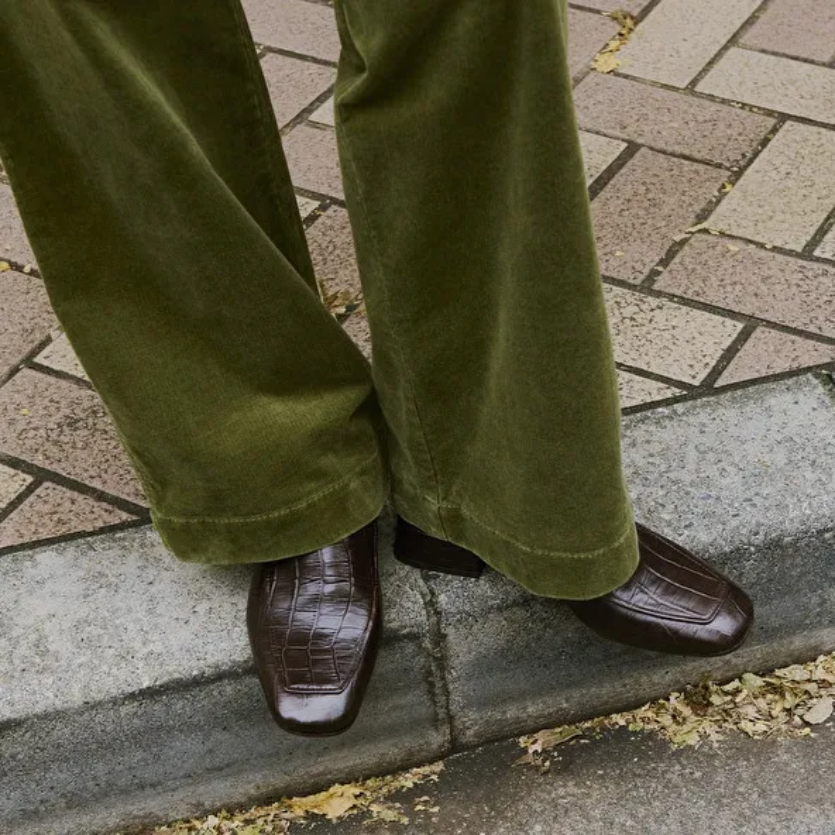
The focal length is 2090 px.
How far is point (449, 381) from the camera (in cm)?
130.8
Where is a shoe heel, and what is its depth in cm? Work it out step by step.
Location: (433, 553)
Opposite edges: (395, 538), (483, 570)
Size in the image = √((483 - 395)² + (570 - 538)²) = 94 px
Physical size ≈ 6.5 cm
Distance = focal length × physical size / size in the image = 2090 × 6.5 / 94 = 144.5 cm
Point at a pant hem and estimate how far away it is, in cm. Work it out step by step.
Location: (529, 556)
Opposite edges: (399, 514), (628, 578)
Size in the image = √((628 - 399)² + (578 - 514)²) = 238 px
Physical size ≈ 15.4 cm
Distance = focal length × physical size / size in the image = 2090 × 15.4 / 238 = 135.2 cm
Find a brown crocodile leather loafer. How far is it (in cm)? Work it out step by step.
Location: (638, 604)
Opposite edges: (395, 545), (751, 621)
Size in the image = √((751 - 395)² + (621 - 545)²) = 364 px
Physical size ≈ 24.4 cm
Distance = focal length × physical size / size in the image = 2090 × 24.4 / 364 = 140.1 cm
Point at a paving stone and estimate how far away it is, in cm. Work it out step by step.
Location: (669, 119)
Opposite edges: (574, 96), (759, 140)
Size in the image = √((759 - 574)² + (140 - 96)²) = 190 px
Physical size ≈ 18.0 cm
Distance = focal length × physical size / size in the image = 2090 × 18.0 / 190 = 198.0 cm
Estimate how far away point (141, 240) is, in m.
1.263
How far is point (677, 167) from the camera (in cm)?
190.9
